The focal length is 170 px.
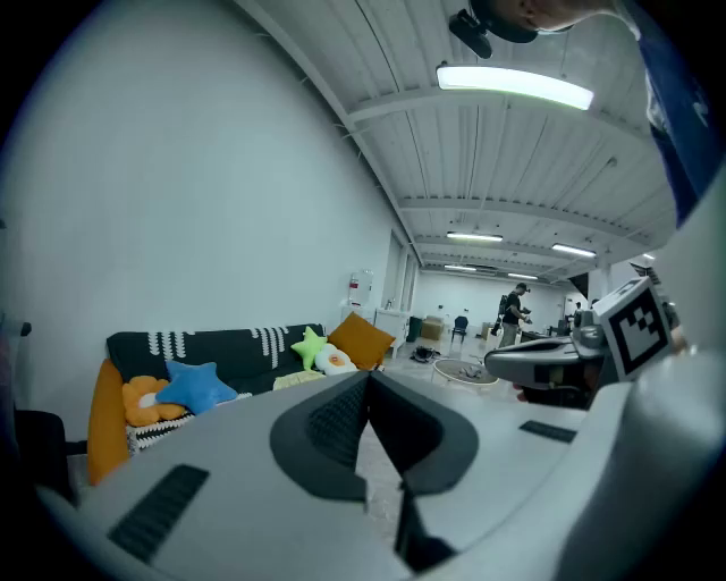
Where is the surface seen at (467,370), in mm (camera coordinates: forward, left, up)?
(1310, -918, -728)

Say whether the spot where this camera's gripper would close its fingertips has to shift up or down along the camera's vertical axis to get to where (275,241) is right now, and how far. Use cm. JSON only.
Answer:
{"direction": "up", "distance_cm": 39.2}

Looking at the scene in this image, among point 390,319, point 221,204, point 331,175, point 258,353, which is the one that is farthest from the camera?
point 390,319

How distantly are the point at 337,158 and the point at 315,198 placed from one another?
0.603 m

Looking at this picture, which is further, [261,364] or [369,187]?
[369,187]

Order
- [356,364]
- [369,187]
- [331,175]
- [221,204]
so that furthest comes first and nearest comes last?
[369,187] → [331,175] → [356,364] → [221,204]

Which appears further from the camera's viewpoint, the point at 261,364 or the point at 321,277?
the point at 321,277

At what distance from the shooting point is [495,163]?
1.547m

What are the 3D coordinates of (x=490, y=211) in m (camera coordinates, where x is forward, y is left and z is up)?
(2.356, -2.111, 1.305)

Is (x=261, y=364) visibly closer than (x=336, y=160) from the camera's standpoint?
Yes

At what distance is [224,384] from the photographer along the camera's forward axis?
628 mm

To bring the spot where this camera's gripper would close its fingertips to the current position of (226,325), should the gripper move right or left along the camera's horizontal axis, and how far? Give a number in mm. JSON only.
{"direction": "left", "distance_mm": 830}

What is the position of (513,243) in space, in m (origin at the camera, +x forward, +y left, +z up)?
(3.529, -3.826, 1.182)

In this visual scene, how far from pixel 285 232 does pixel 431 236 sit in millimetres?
4138

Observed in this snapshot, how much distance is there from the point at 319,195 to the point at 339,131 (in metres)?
0.888

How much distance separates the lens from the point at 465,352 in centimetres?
379.3

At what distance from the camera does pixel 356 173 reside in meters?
1.905

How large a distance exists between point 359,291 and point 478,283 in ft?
15.250

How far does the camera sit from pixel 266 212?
99.6cm

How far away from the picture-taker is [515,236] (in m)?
3.187

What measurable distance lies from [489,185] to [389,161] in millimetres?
1525

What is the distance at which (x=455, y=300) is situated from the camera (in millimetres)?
5083

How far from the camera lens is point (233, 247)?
2.759 ft

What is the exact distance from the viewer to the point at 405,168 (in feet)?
7.052

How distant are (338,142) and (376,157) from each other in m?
0.620

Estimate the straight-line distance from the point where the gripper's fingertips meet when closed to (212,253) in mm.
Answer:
1069

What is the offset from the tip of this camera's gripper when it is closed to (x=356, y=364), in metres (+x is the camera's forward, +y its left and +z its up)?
(1.165, 0.072, -0.541)
